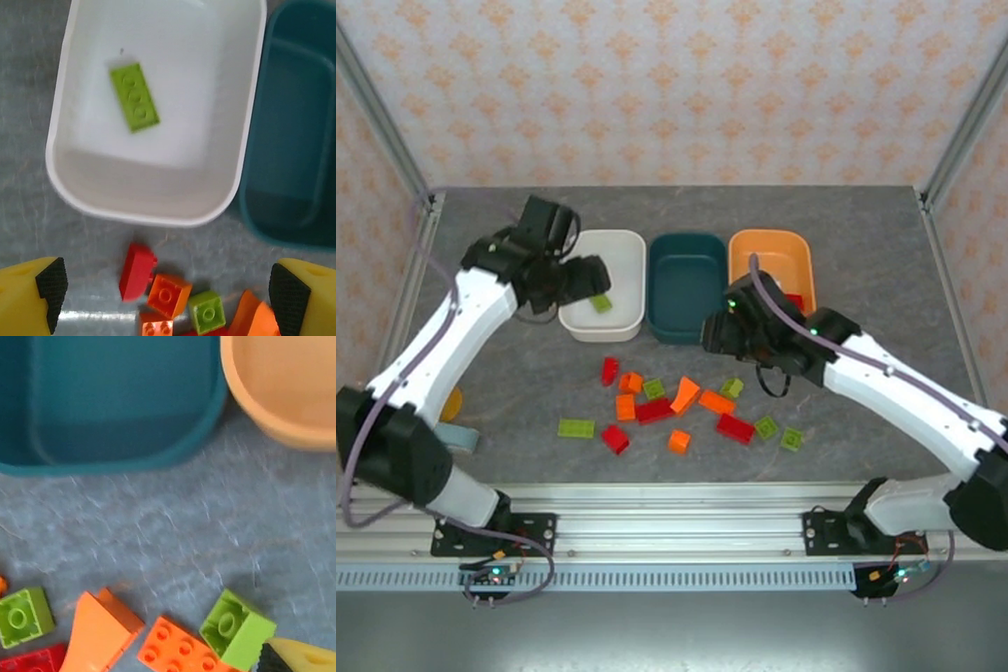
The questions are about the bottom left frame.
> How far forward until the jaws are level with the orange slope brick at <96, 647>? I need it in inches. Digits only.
4.3
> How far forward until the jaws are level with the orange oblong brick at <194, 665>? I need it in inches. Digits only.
4.2
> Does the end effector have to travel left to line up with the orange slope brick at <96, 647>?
yes
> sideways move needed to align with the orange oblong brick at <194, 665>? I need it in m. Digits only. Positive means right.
0.041
